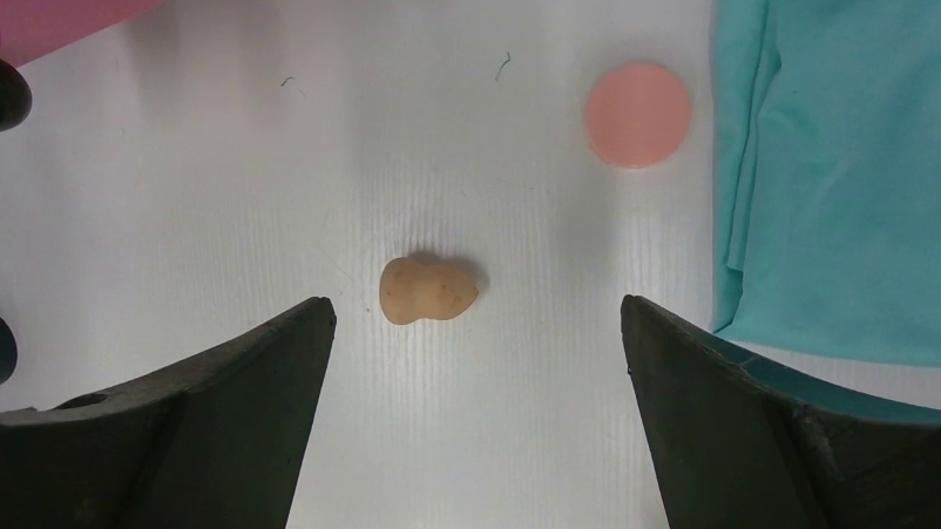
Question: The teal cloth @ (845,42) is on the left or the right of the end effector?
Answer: Hmm, right.

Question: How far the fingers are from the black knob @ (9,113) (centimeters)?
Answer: Looks like 20.1cm.

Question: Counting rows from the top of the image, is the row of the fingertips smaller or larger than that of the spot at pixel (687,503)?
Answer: The row number is smaller for the fingertips.

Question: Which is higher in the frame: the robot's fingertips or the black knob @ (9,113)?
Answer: In the frame, the black knob @ (9,113) appears higher than the robot's fingertips.

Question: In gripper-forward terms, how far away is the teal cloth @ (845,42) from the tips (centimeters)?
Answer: 14.5cm.

